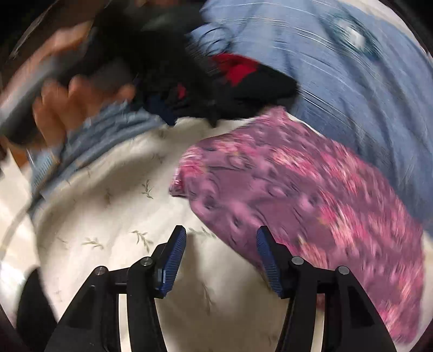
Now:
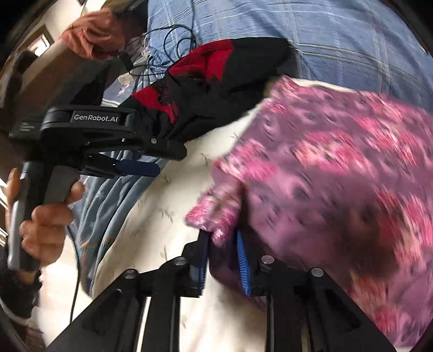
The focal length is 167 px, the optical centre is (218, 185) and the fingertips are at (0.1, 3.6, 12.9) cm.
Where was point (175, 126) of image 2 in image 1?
[183, 100]
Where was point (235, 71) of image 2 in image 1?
[248, 85]
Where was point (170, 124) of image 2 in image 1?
[177, 99]
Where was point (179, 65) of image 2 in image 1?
[210, 58]
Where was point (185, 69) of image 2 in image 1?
[213, 64]
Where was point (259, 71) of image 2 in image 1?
[266, 94]
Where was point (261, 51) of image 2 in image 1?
[274, 81]
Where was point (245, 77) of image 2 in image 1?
[253, 93]
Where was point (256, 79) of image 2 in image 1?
[261, 99]
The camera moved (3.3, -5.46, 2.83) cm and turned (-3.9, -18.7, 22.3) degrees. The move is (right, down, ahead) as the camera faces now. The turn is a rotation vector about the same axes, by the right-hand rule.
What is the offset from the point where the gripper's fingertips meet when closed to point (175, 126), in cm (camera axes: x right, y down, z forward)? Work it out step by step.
Match in image 1: (183, 100)
Lens distortion: too large to triangulate
Depth by eye ≈ 22.6 cm
Right of the camera ≈ -6.3 cm
Down from the camera ≈ -8.6 cm
From the fingertips = (right, down, depth) - fingertips = (-6.3, -8.6, 22.6) - (0.1, 3.6, 12.9) = (-6.4, -12.2, 9.7) cm
Between the fingers? no
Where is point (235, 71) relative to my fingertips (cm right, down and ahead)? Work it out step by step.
Match in image 1: (248, 85)
Lens distortion: too large to triangulate
Depth by eye ≈ 19.7 cm
Right of the camera ≈ 2.4 cm
Down from the camera ≈ -16.2 cm
From the fingertips = (right, down, depth) - fingertips = (2.4, -16.2, 19.7) - (0.1, 3.6, 12.9) = (2.3, -19.8, 6.8) cm
Between the fingers? no
